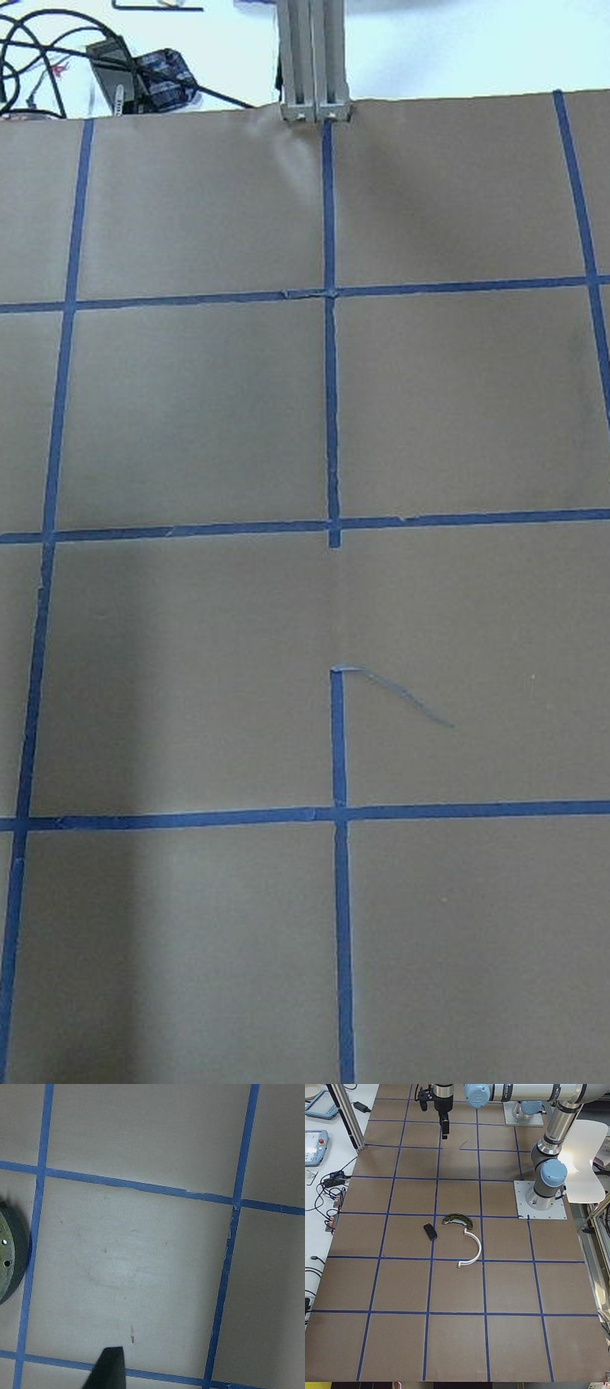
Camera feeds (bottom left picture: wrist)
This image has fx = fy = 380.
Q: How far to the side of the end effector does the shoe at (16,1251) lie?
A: Around 23.7 cm to the left.
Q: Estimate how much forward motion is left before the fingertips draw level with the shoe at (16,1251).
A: Roughly 28.4 cm ahead of the tips.
